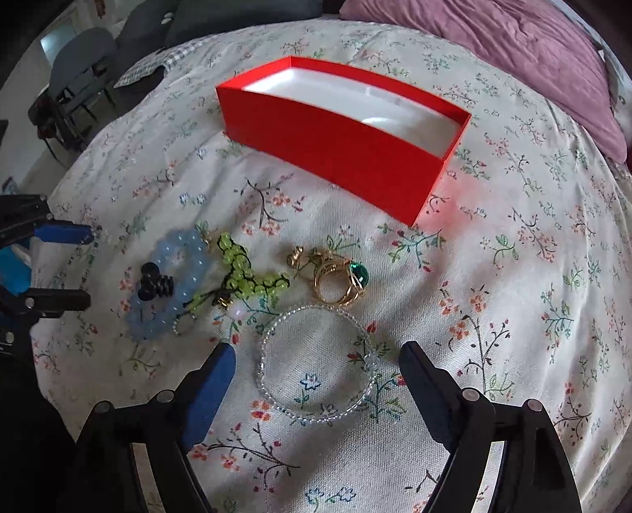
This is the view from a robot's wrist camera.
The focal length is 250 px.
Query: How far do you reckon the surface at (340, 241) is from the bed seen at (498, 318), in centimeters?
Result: 10.8 centimeters
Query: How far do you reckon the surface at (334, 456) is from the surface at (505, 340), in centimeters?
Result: 11.6 centimeters
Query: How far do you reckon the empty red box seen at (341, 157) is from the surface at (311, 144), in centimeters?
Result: 2.3 centimeters
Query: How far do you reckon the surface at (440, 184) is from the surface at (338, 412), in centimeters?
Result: 17.3 centimeters
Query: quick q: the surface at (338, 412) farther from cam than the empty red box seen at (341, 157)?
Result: no
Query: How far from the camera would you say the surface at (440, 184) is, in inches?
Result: 6.8 inches
